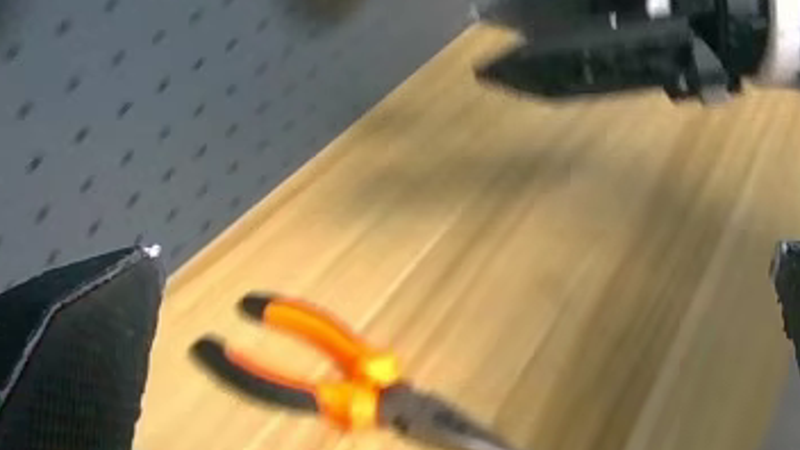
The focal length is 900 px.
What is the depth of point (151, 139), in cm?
39.5
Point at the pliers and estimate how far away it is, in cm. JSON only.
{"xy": [371, 396], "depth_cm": 39.4}
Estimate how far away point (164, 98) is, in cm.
39.1
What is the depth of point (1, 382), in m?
0.068
